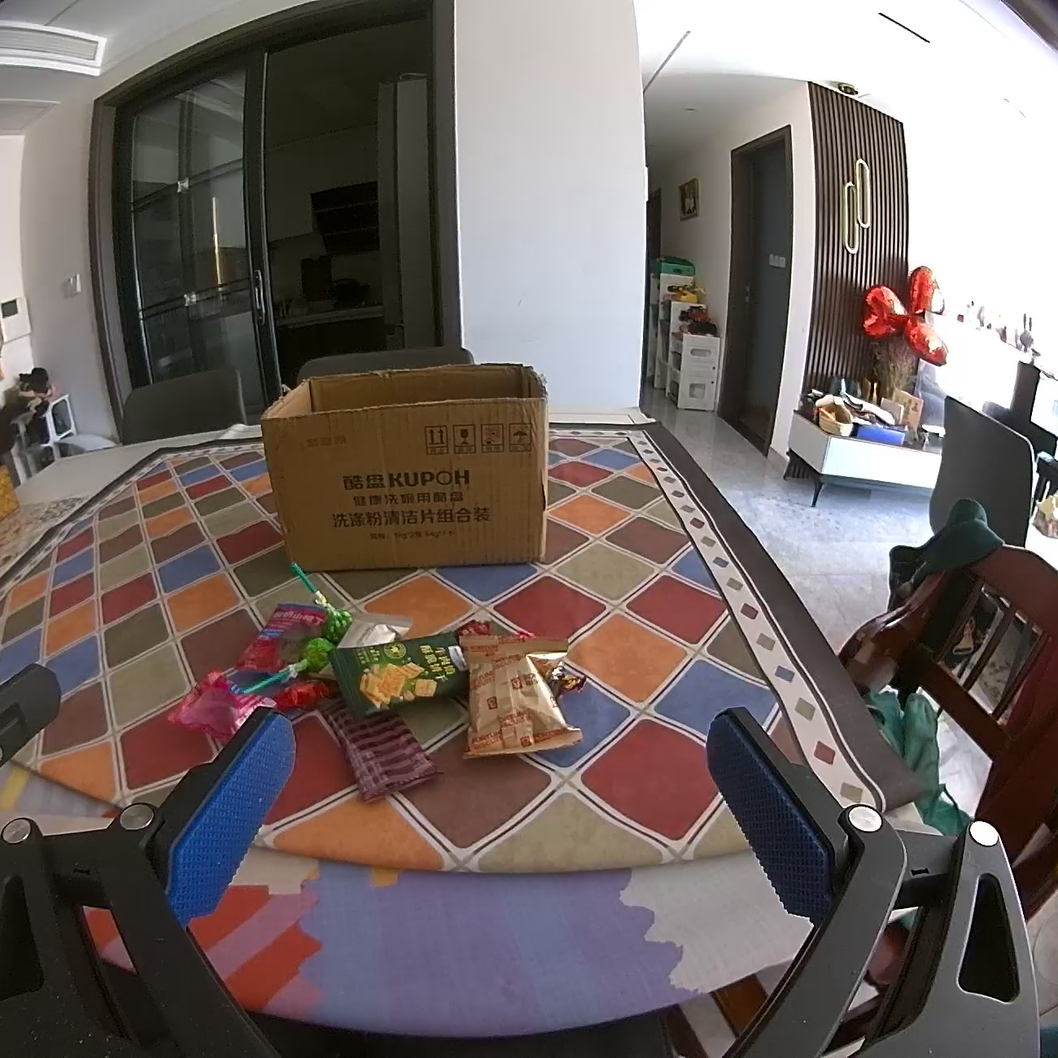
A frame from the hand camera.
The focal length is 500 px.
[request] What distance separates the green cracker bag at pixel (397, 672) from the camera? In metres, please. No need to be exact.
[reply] 0.30 metres
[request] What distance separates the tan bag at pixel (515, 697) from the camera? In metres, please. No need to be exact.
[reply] 0.27 metres
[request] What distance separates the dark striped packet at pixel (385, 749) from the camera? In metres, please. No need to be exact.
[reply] 0.27 metres
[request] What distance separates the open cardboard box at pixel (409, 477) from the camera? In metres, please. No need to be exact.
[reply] 0.39 metres
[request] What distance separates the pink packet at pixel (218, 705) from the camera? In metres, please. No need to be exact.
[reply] 0.27 metres
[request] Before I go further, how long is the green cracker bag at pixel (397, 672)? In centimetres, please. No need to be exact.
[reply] 8 centimetres
